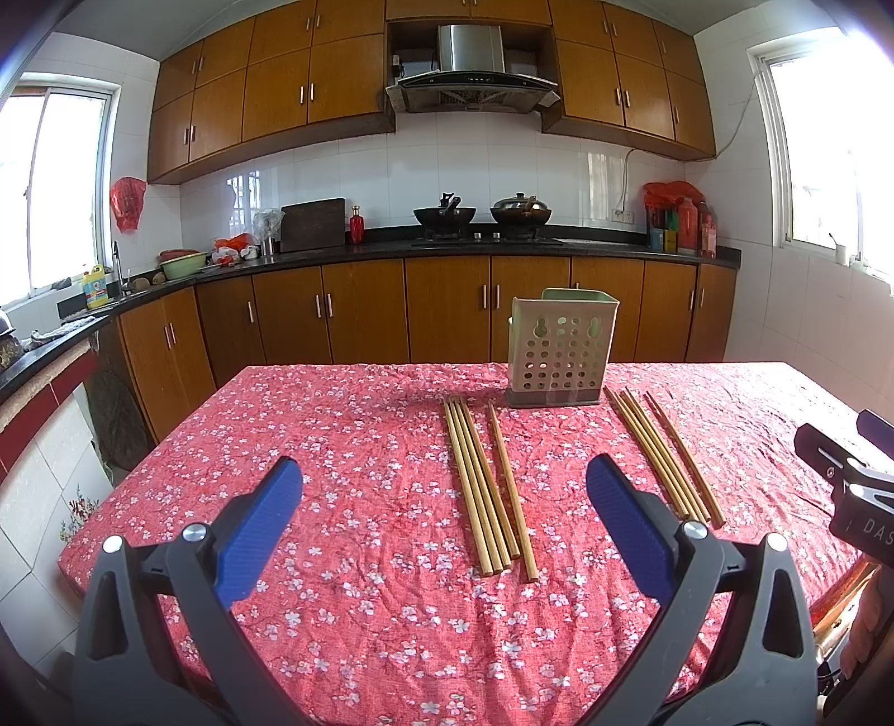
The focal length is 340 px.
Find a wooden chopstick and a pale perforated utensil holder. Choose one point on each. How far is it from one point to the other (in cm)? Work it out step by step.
Wooden chopstick: pixel (532, 571), depth ≈ 21.1 cm
Pale perforated utensil holder: pixel (560, 336), depth ≈ 40.1 cm
Difference across the image ≈ 19.9 cm
Depth difference = 40.1 - 21.1 = 19.0 cm
Total distance = sqrt(difference across the image^2 + depth difference^2) = sqrt(19.9^2 + 19.0^2) = 27.5 cm
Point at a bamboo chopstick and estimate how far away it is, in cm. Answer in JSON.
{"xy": [491, 482], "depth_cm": 30.6}
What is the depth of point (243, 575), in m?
0.063
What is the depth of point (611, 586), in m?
0.191
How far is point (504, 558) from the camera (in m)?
0.225
